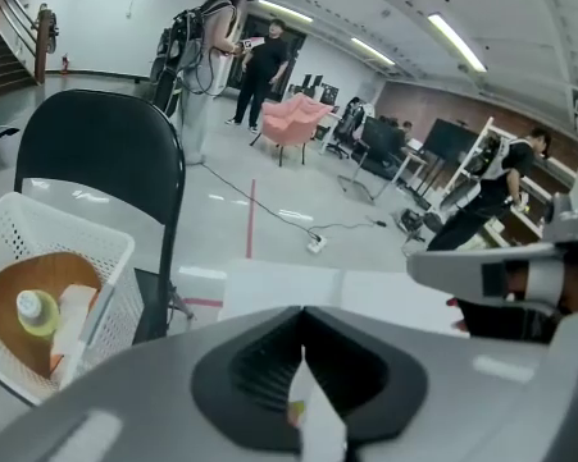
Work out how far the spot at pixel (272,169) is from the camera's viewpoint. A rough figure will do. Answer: The depth is 2.1 metres.
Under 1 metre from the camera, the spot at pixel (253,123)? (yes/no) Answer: no
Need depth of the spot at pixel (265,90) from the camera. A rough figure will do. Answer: Estimated at 2.4 metres.
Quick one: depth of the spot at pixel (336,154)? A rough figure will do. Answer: 3.7 metres from the camera.
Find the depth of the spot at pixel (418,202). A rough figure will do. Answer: Estimated at 3.3 metres.
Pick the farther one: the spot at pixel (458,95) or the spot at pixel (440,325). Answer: The more distant is the spot at pixel (458,95).
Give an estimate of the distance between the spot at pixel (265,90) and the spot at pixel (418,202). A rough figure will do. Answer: About 3.4 metres.
